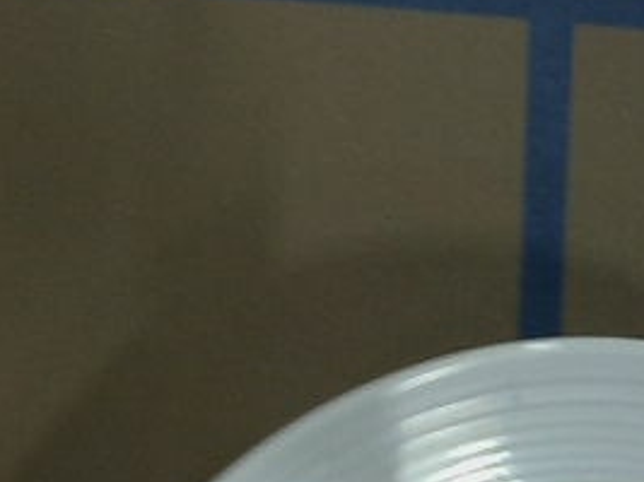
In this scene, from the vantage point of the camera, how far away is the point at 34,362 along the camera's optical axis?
8.20 inches

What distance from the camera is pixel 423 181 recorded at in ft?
0.730

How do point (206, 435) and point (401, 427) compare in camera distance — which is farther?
point (206, 435)

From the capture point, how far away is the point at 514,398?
196 millimetres

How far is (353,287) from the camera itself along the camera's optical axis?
220 millimetres

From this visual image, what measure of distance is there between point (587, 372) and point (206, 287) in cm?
7.2

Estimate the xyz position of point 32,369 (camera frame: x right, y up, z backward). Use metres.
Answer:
(-0.054, -0.024, -0.208)

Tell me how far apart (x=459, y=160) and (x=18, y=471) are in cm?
10.4

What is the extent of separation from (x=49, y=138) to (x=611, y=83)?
11.0 centimetres

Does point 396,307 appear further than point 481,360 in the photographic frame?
Yes

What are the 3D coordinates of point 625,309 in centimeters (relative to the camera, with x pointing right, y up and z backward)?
(6.1, -1.4, -22.6)

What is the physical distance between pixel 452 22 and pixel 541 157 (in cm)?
3.2

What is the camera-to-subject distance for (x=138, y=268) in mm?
211

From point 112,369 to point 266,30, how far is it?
71 millimetres

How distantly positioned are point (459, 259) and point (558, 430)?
0.043 meters

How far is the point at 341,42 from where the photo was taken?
0.219 m

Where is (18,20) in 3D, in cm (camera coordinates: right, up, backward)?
(-5.6, 4.0, -20.7)

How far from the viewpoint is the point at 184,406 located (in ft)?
0.699

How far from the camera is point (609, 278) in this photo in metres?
0.225

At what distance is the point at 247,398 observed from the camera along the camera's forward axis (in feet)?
0.706
